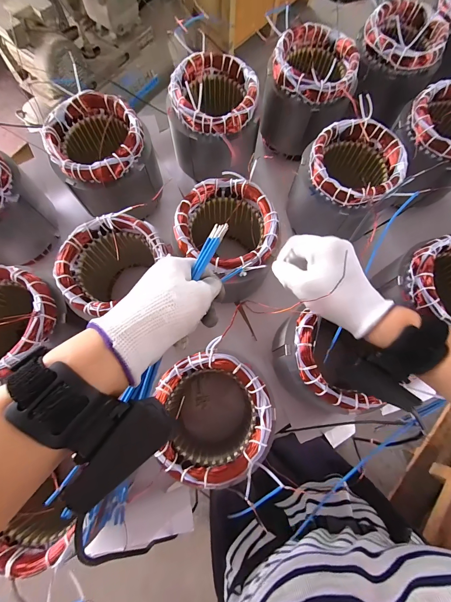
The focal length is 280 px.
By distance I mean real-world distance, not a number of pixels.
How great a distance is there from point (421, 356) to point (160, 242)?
0.307 m

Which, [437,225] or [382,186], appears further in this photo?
[437,225]

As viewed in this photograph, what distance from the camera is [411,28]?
0.525 metres

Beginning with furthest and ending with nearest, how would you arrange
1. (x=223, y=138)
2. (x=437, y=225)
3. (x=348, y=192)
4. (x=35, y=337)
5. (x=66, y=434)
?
(x=437, y=225)
(x=223, y=138)
(x=348, y=192)
(x=35, y=337)
(x=66, y=434)

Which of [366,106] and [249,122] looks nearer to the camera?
[366,106]

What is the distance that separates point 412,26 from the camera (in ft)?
1.717

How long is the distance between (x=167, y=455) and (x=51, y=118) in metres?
0.490

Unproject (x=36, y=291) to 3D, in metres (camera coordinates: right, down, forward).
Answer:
(-0.236, -0.012, 0.346)

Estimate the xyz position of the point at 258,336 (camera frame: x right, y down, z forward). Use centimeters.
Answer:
(5.9, 6.2, 49.2)

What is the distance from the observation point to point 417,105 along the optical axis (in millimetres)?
439

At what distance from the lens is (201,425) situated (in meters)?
0.451

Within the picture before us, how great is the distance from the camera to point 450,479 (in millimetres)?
1050

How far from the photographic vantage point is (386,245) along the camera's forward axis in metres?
0.549

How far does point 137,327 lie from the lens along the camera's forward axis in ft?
0.572

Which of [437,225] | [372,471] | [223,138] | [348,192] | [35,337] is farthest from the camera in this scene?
[372,471]

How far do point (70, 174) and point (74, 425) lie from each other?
0.384 metres

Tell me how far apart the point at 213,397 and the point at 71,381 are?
0.349 meters

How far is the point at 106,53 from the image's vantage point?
125.6cm

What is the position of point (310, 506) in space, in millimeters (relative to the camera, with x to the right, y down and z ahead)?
(118, 287, 387)

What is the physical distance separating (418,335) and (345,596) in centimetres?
19.3

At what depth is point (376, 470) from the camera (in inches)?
47.79

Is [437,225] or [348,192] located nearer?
[348,192]

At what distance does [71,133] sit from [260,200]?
0.324 metres
